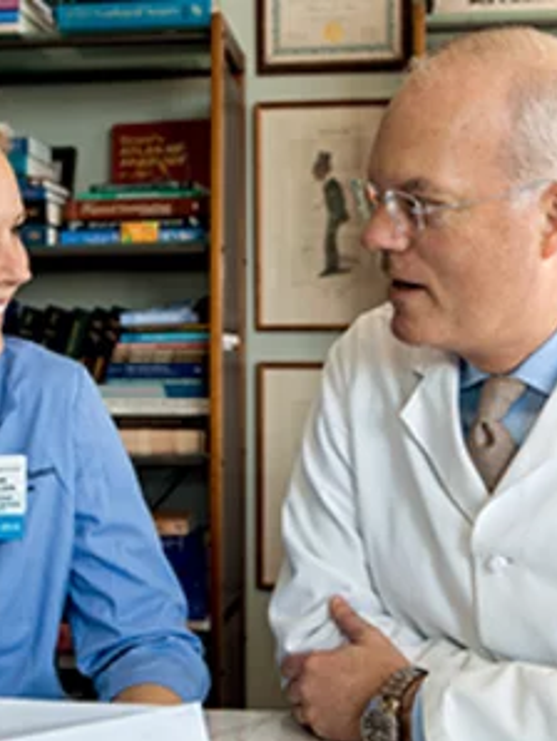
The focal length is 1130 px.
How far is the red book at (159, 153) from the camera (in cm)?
305.3
